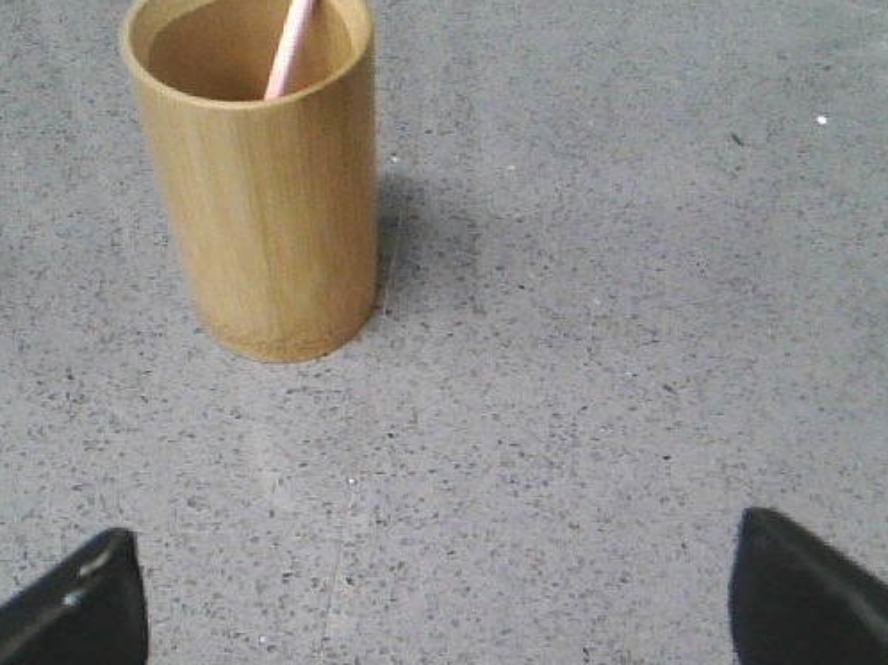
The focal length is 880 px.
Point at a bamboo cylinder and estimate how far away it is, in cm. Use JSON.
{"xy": [257, 159], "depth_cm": 27.1}
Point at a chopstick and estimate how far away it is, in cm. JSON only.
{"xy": [298, 18], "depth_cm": 30.2}
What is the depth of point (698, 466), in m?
0.341
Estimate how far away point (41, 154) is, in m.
0.430
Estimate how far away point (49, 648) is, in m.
0.087
